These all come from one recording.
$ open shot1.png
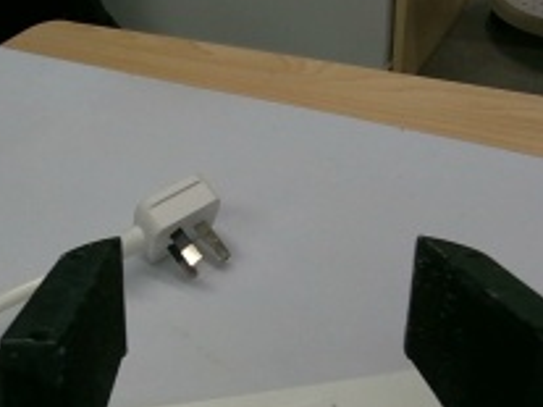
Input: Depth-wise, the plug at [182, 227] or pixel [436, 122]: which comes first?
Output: plug at [182, 227]
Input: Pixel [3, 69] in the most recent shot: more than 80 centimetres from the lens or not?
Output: No
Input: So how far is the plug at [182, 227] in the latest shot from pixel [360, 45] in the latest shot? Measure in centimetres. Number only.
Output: 126.3
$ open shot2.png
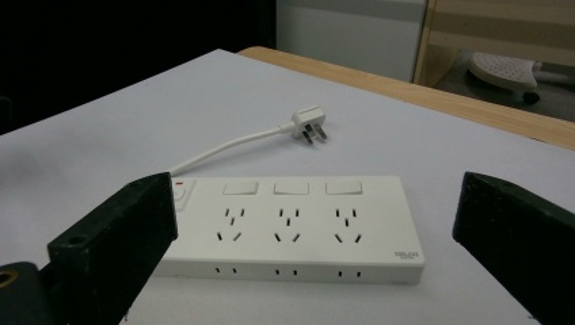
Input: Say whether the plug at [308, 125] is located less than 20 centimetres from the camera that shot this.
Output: No
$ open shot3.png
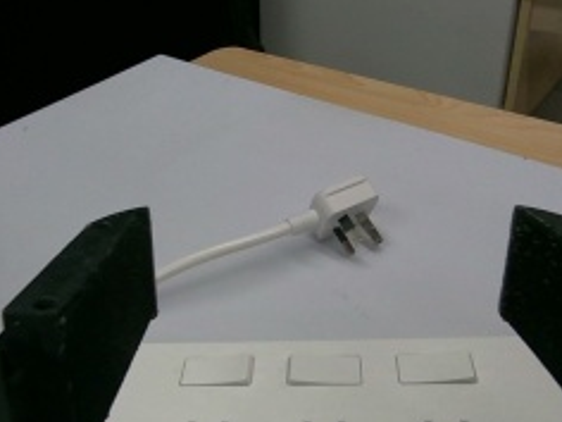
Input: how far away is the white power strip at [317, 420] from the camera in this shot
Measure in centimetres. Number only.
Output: 19.2
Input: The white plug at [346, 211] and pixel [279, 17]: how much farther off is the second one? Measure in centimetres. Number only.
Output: 132.0
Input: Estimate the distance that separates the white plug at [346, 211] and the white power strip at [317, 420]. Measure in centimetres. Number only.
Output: 12.2
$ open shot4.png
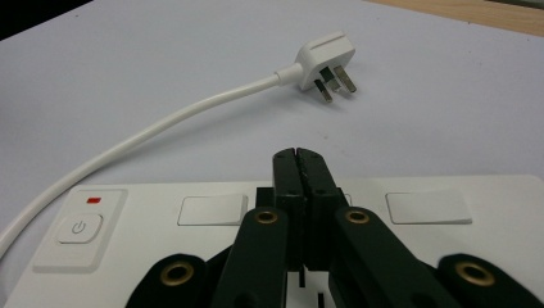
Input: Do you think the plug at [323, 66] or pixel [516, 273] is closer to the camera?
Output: pixel [516, 273]
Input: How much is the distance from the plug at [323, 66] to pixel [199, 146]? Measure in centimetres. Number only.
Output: 9.4
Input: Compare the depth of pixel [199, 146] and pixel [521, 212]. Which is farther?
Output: pixel [199, 146]
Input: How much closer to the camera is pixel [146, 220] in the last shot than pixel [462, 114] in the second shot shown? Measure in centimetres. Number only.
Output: 27.0
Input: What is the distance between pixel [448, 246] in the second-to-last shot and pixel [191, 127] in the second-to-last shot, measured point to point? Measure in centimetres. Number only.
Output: 24.1
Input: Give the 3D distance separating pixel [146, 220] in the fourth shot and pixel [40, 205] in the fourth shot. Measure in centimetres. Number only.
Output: 8.6
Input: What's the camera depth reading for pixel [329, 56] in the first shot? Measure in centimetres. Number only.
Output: 146.0
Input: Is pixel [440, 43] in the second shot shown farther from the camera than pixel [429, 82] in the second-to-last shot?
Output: No
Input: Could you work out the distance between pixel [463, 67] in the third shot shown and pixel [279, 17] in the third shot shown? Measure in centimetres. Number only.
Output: 58.2
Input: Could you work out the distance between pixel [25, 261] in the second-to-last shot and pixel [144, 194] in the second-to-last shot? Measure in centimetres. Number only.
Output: 8.7
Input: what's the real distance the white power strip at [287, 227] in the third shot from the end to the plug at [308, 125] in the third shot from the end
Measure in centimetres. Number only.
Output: 14.0
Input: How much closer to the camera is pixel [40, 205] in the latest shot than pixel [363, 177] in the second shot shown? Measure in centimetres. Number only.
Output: 9.6
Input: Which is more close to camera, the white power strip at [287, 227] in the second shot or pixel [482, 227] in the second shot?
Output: pixel [482, 227] in the second shot
